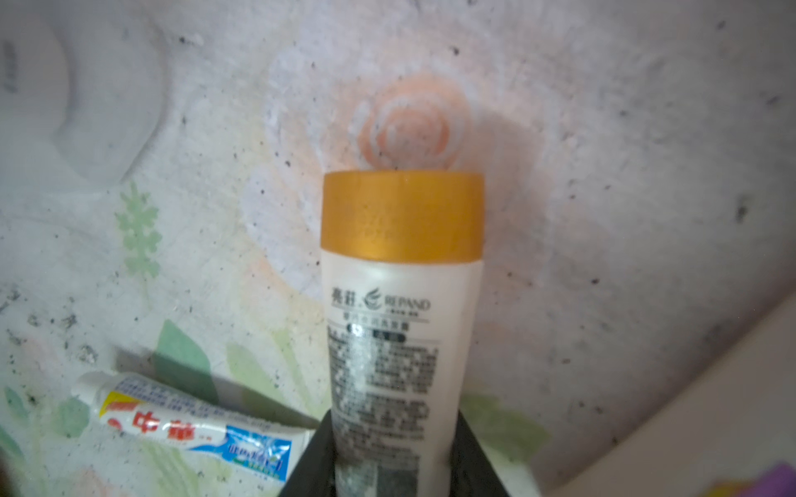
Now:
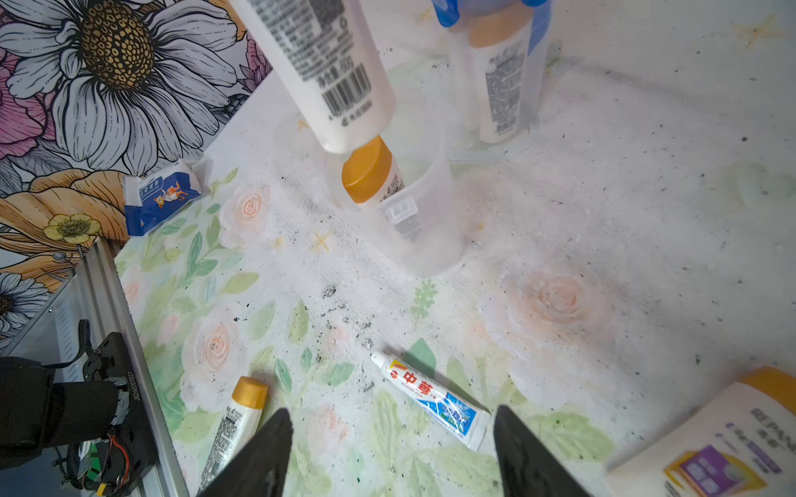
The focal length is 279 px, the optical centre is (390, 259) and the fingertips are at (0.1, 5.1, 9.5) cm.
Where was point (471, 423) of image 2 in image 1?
[288, 462]
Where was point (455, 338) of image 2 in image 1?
[223, 304]
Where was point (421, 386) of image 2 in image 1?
[172, 430]
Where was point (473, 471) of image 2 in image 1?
out of view
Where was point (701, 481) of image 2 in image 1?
out of view
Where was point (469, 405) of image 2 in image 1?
[274, 433]
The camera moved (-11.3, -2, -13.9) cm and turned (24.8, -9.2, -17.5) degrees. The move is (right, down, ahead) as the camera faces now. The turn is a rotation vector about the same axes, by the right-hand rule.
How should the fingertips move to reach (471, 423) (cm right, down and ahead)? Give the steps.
In image 1: (288, 462)
Lens distortion: small
Without the rotation = (288, 462) rotated by (-24.8, 9.2, 17.5) degrees = (192, 649)
Shift in x = 192 - 471 = -279 px
Pixels from centre = 192 - 390 = -198 px
Depth = (focal length · move right - pixels from centre · move ahead) / shift = (279 · (-11.3) - (-198) · (-13.9)) / (-279) = (-3152.7 - 2752.2) / (-279) = -5904.9 / (-279) = 21.2 cm
Right of the camera ≈ 6.1 cm
Down from the camera ≈ 11.7 cm
Offset = (right, down, depth) - fingertips = (6.1, 11.7, 21.2) - (0.1, 5.1, 9.5) = (6.0, 6.6, 11.7) cm
Would the fingertips close on that exact spot? no
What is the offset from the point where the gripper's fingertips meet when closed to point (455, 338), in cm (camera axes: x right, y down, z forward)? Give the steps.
In image 1: (223, 304)
Lens distortion: small
Without the rotation = (223, 304) rotated by (-24.8, 9.2, 17.5) degrees = (237, 381)
Shift in x = 237 - 455 = -218 px
Pixels from centre = 237 - 390 = -153 px
Depth = (focal length · move right - pixels from centre · move ahead) / shift = (279 · (-11.3) - (-153) · (-13.9)) / (-218) = (-3152.7 - 2126.7) / (-218) = -5279.4 / (-218) = 24.2 cm
Right of the camera ≈ 5.6 cm
Down from the camera ≈ 6.4 cm
Offset = (right, down, depth) - fingertips = (5.6, 6.4, 24.2) - (0.1, 5.1, 9.5) = (5.5, 1.3, 14.7) cm
Would the fingertips close on that exact spot? no
